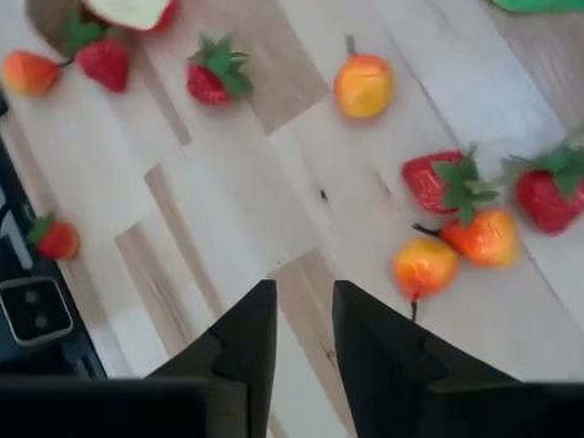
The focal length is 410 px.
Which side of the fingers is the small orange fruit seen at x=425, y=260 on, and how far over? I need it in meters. Should be 0.066 meters to the right.
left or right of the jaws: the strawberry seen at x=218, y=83 I'd say left.
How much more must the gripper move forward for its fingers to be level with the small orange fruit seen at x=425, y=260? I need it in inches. 3.3 inches from the fingertips.
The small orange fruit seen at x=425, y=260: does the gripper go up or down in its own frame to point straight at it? Go down.
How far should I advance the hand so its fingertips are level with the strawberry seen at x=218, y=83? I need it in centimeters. Roughly 15.3 centimeters.
